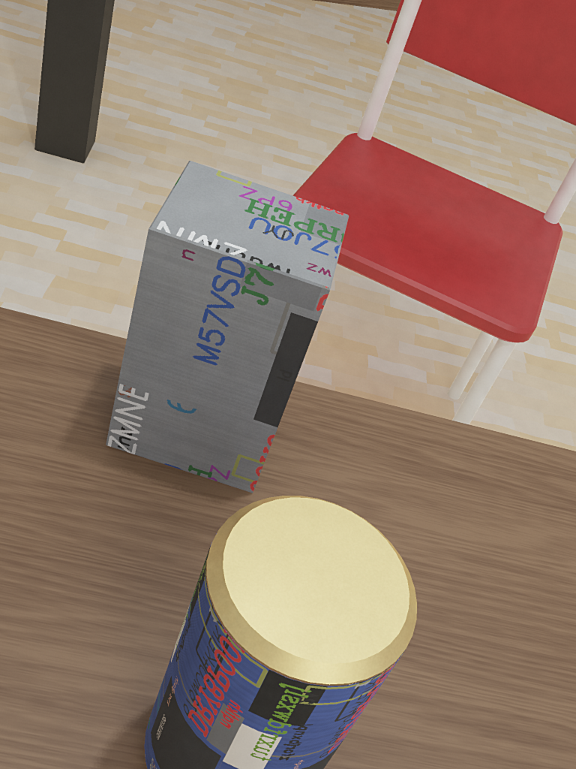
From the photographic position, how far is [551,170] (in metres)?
2.930

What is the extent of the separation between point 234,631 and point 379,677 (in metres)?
0.044

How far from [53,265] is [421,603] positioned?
62.68 inches

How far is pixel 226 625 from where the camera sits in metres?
0.245

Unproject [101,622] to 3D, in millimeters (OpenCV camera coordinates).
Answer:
(-78, 99, 367)

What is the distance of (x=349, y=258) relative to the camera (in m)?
1.352

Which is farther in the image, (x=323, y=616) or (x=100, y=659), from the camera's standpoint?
(x=100, y=659)

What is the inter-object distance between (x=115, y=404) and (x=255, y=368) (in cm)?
7.6

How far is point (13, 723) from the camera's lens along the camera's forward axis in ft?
1.075

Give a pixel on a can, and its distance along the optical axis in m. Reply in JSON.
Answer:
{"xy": [282, 640], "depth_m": 0.243}

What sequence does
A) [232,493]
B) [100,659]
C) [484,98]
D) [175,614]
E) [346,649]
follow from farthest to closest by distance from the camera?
[484,98] > [232,493] > [175,614] > [100,659] > [346,649]

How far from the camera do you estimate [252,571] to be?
0.256 meters

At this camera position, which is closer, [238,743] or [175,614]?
[238,743]

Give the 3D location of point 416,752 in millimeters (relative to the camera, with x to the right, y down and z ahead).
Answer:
(53, 152, 363)

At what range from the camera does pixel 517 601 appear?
436 millimetres

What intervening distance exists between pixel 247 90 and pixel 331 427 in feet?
8.016

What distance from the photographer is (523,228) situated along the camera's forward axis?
1561mm

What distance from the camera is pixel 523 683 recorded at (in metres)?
0.403
